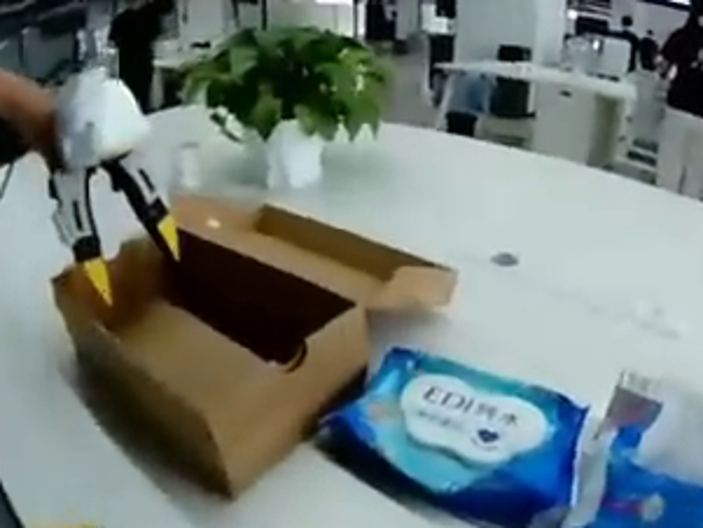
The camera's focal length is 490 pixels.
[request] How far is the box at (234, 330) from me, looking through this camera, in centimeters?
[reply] Maybe 49.6 cm.
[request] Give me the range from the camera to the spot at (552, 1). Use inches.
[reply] Roughly 193.3 in from the viewpoint.
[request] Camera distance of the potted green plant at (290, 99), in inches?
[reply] Roughly 30.8 in from the viewpoint.
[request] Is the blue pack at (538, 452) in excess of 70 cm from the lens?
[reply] No
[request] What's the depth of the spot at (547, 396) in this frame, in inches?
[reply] 13.7 in or so.
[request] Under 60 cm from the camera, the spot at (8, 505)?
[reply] Yes
